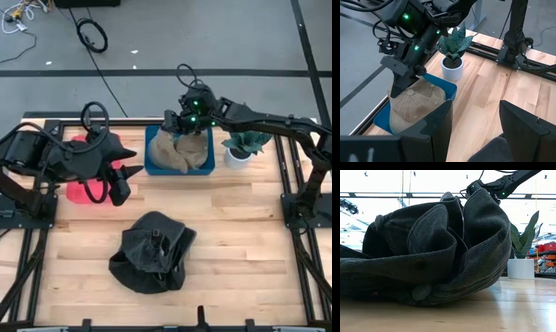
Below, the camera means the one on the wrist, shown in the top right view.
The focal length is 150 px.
From the end effector fingertips to the tan hat at <415, 106> it is 28 cm.
